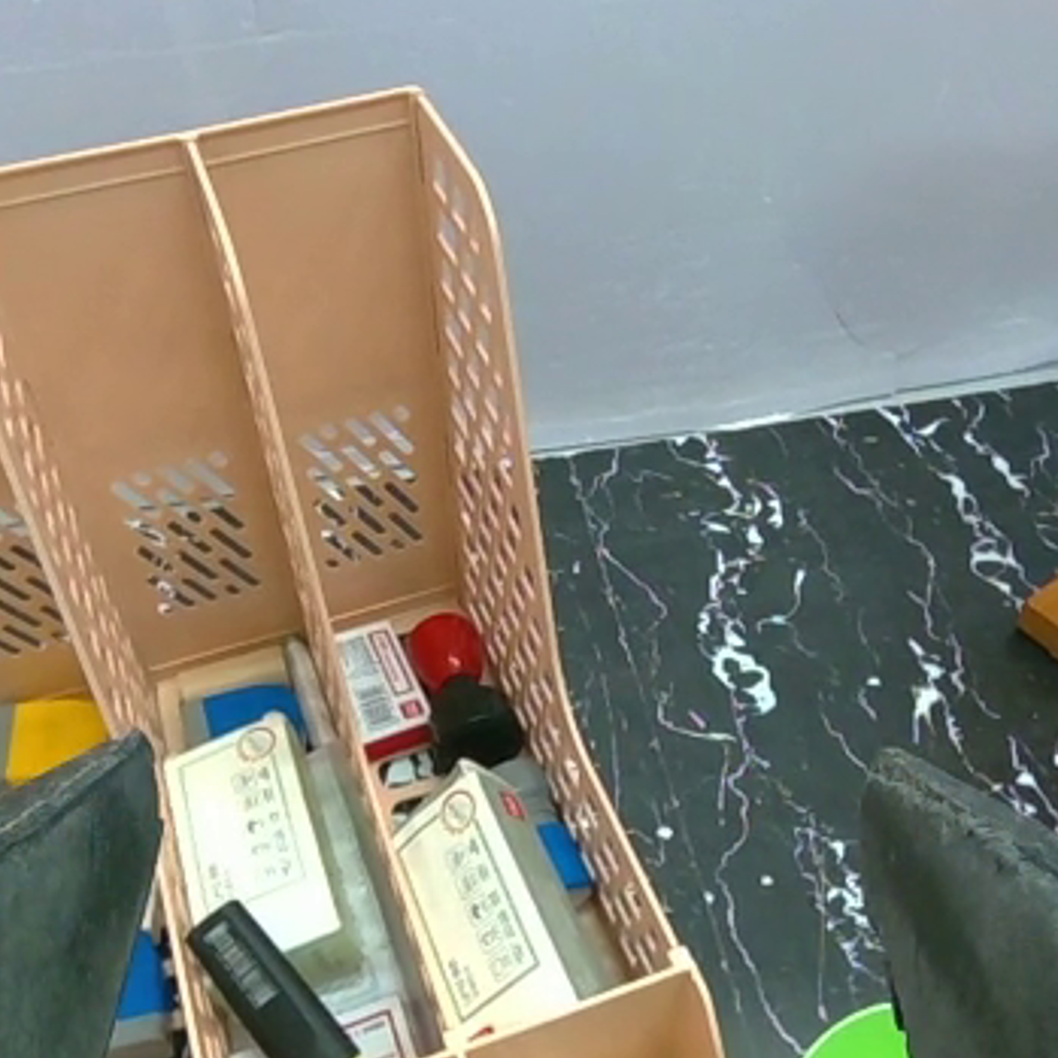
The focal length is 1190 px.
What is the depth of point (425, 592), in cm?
59.7
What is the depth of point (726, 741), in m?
0.561
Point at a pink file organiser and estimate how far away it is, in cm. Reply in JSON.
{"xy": [328, 438], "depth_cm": 51.1}
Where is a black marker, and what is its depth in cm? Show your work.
Location: (277, 992)
Edge pixels: (243, 1026), (305, 981)
Size in pixels = √((305 - 243)² + (1026 - 981)²) = 77 px
Real size ≈ 2.7 cm
Depth = focal length · real size / size in pixels = 1190 · 2.7 / 77 = 41.7 cm
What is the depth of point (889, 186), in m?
0.648
